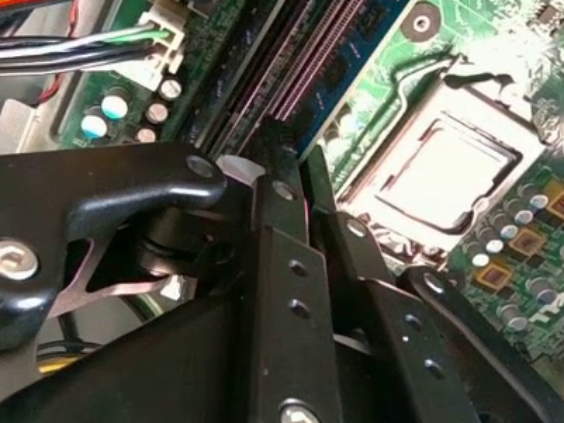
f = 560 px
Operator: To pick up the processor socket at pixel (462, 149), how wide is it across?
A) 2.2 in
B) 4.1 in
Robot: A
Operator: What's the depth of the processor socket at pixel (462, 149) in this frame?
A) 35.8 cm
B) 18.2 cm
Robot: B
